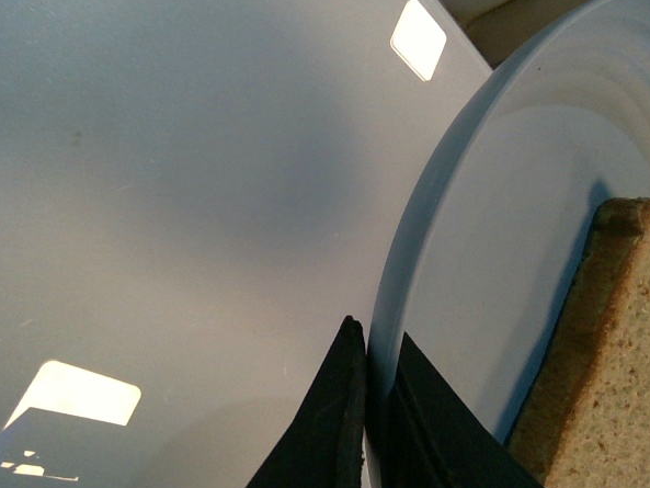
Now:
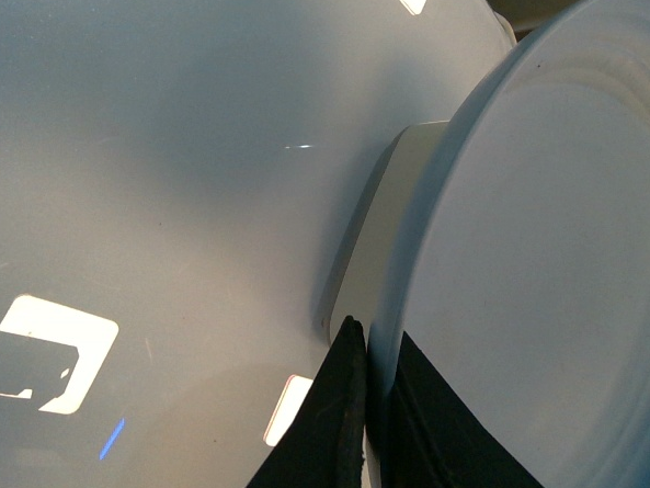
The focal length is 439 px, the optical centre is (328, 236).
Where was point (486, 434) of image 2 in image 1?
on the gripper
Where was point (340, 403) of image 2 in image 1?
on the gripper
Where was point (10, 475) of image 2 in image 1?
out of view
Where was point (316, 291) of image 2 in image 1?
hidden
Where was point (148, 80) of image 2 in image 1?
[249, 208]
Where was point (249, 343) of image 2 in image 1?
hidden
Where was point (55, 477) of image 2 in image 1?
out of view
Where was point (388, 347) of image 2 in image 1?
on the gripper
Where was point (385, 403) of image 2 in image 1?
on the gripper
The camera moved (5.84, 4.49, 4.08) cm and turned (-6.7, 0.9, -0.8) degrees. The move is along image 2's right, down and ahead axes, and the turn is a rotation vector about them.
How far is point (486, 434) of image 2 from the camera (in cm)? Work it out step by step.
Same point in image 1: it moves with the camera, so can't triangulate
Estimated depth ≈ 6.7 cm
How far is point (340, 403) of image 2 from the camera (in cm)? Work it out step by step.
Same point in image 1: it moves with the camera, so can't triangulate
Estimated depth ≈ 7.2 cm
